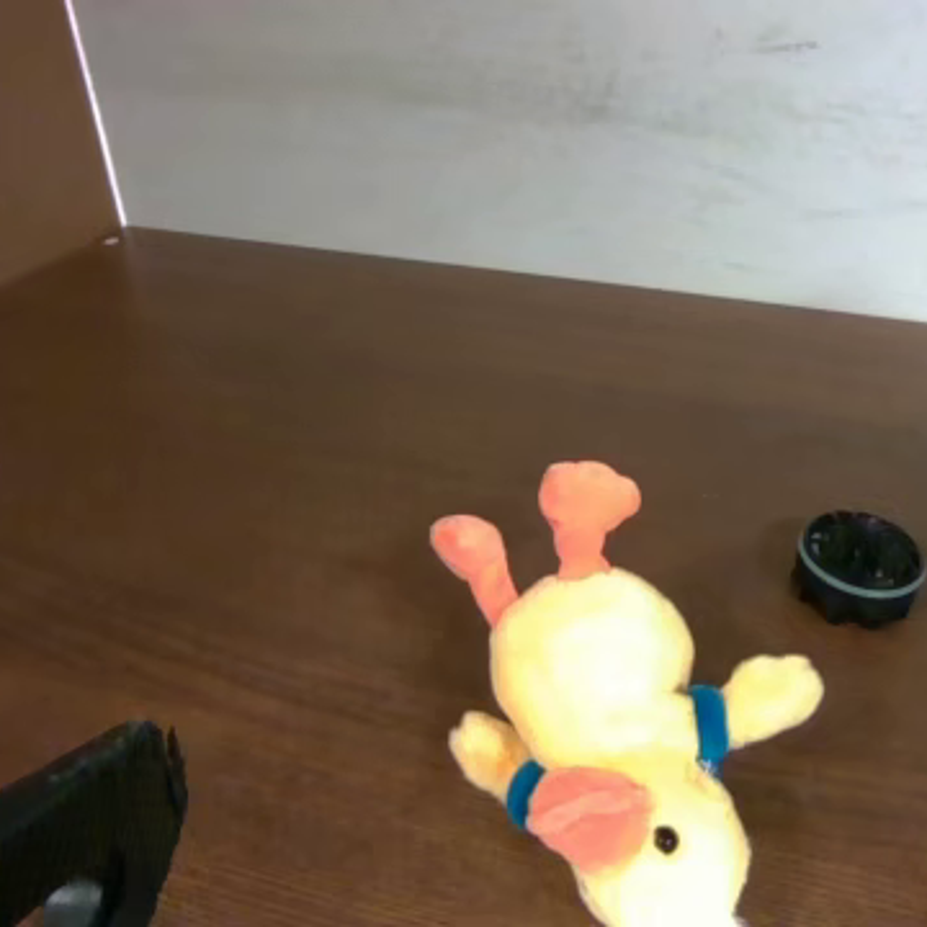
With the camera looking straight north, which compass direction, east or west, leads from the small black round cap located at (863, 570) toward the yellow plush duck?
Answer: West.
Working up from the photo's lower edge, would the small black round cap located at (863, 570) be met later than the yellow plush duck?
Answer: Yes.
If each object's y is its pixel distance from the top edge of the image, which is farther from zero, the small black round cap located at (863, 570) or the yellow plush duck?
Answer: The yellow plush duck.
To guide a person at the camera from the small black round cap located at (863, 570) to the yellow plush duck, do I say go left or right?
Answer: Left.
